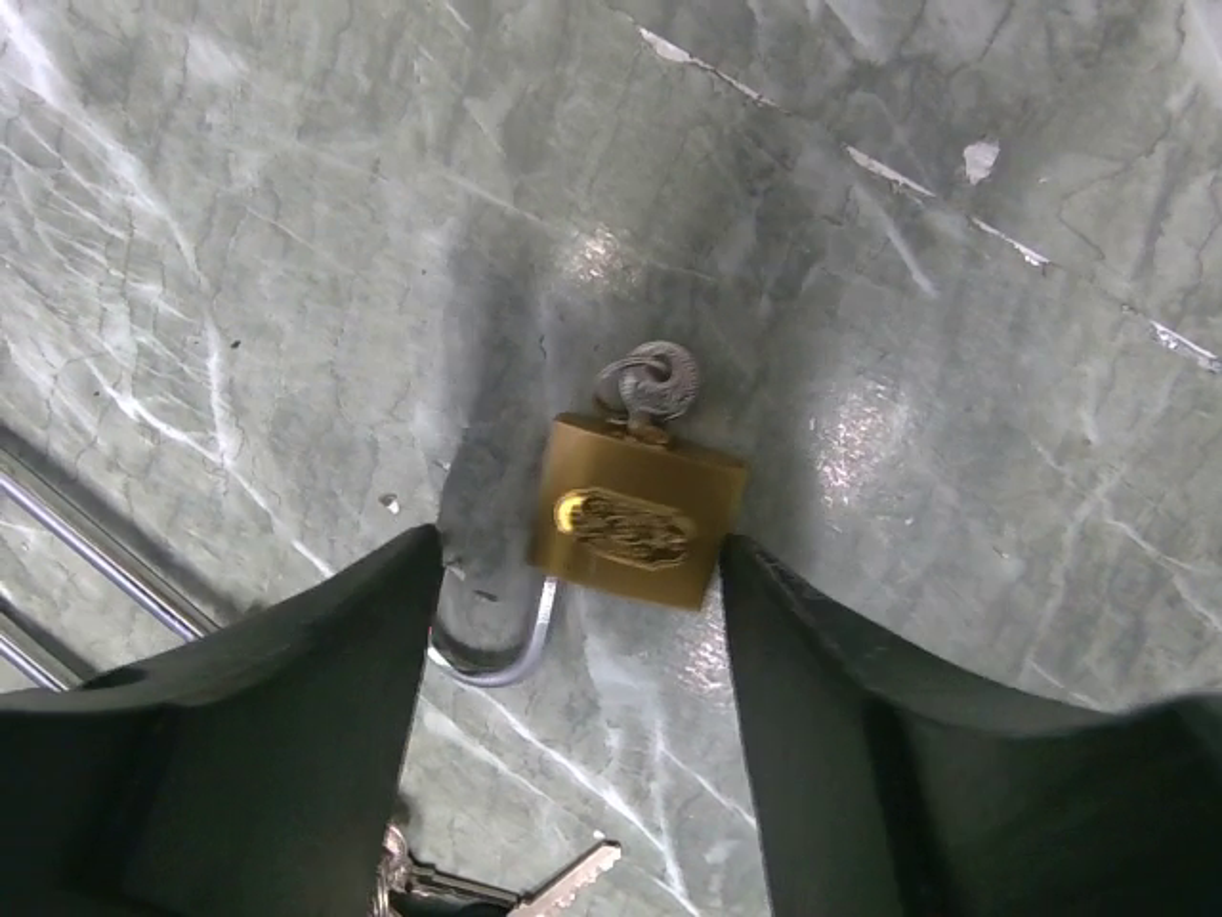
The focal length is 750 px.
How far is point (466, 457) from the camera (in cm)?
15.2
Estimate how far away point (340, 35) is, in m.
0.129
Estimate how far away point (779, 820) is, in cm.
9.5
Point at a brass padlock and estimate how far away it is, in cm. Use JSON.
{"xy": [638, 505], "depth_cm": 13.8}
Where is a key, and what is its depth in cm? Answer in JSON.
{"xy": [562, 889], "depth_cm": 18.5}
